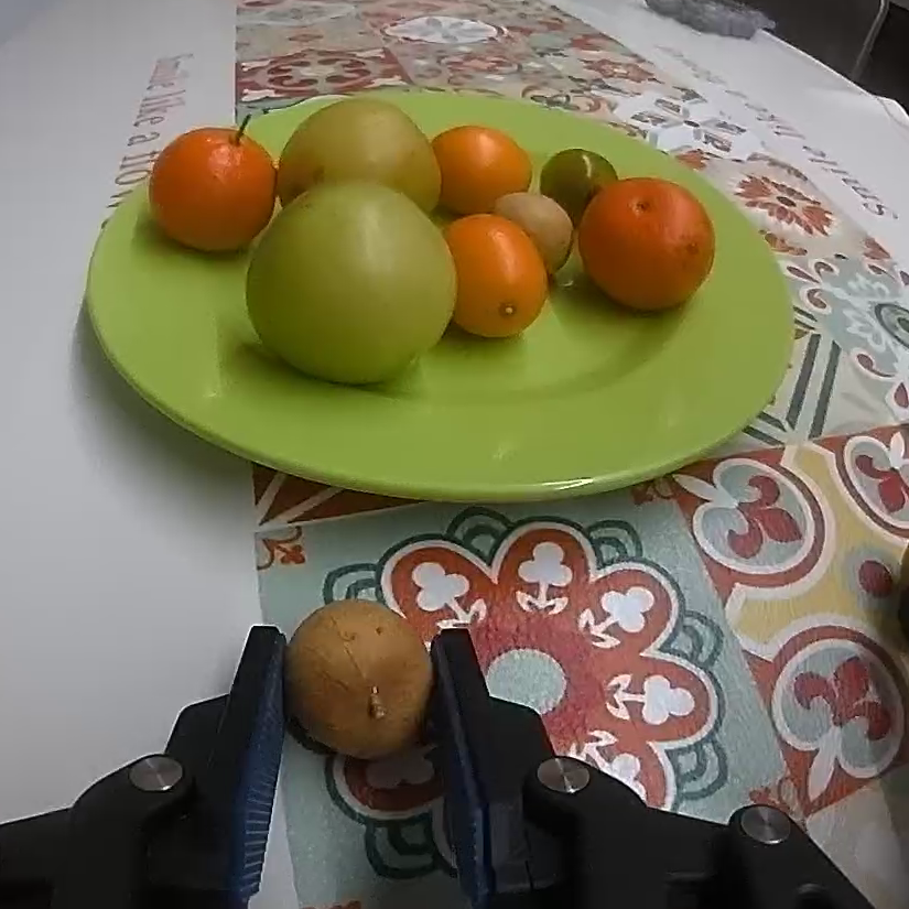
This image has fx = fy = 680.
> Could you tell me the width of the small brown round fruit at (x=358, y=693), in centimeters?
Best guess: 2.4cm.
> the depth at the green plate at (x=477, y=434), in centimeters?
About 14.6cm.
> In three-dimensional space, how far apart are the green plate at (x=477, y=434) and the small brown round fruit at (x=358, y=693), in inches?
It comes to 2.6in.
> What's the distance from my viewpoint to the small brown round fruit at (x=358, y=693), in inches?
Depth: 4.1in.
